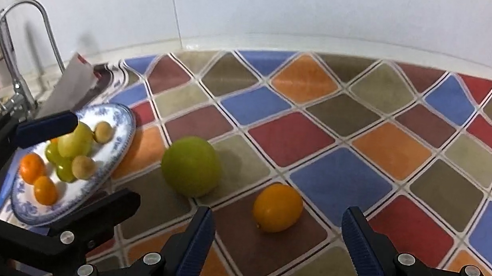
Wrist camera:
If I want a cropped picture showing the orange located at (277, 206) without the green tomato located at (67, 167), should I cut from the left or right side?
Left.
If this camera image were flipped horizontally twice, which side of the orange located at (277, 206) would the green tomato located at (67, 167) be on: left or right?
Left.
